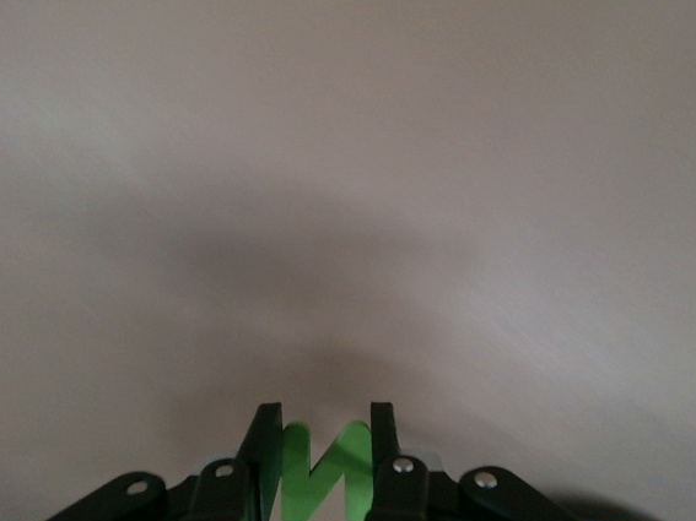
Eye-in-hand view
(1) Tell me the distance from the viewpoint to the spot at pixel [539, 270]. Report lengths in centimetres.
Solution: About 20.0 cm.
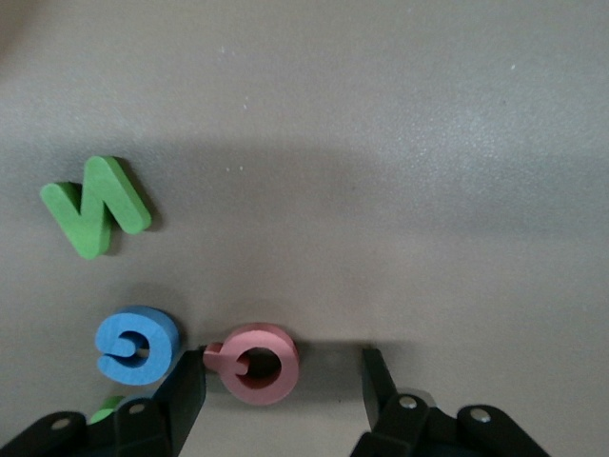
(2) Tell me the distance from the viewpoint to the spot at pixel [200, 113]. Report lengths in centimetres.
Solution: About 13.8 cm.
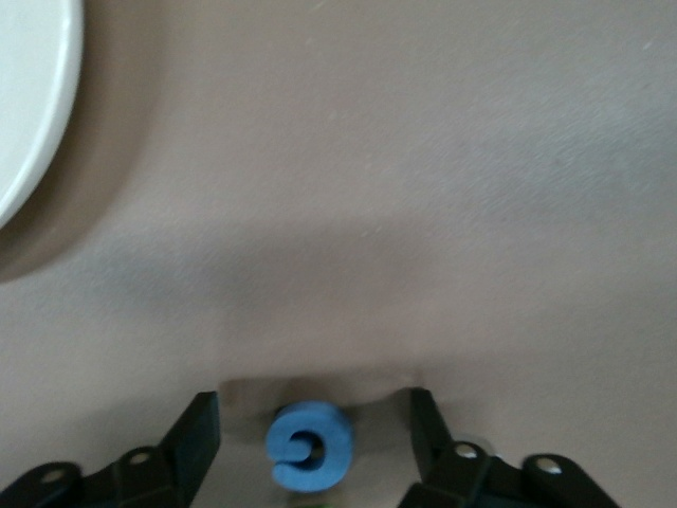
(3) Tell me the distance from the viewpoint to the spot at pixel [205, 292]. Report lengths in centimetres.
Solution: About 15.4 cm.
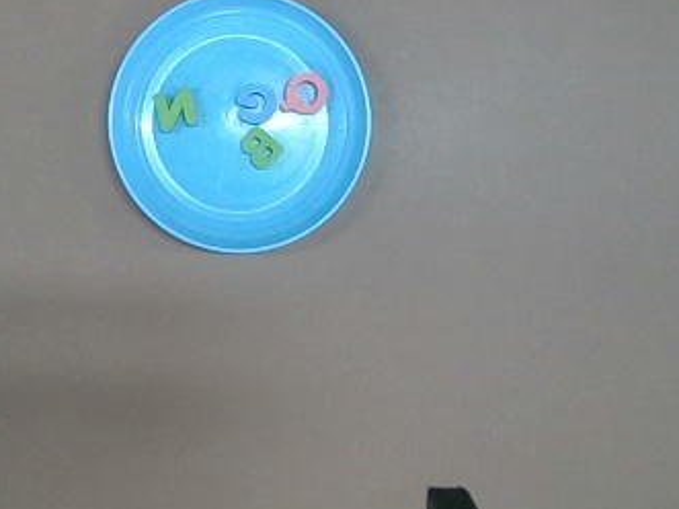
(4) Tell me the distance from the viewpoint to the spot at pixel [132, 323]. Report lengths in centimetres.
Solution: About 61.7 cm.
